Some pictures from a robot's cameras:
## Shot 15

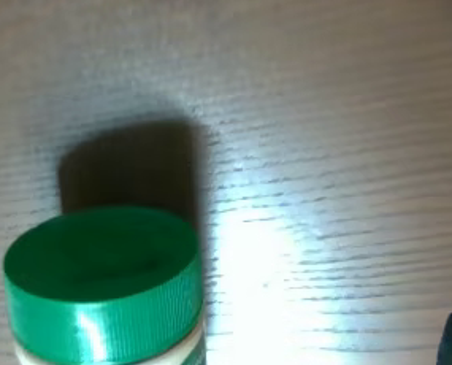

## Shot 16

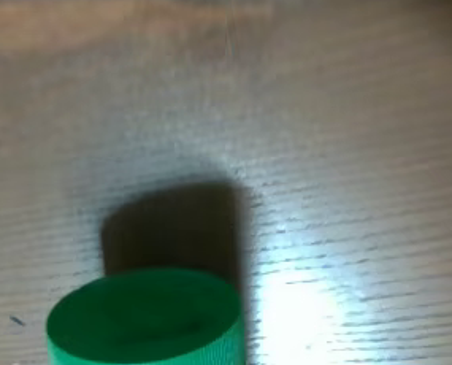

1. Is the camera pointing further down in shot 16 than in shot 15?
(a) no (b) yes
(a) no
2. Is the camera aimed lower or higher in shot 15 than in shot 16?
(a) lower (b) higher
(a) lower
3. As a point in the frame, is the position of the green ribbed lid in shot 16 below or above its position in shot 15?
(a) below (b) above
(a) below
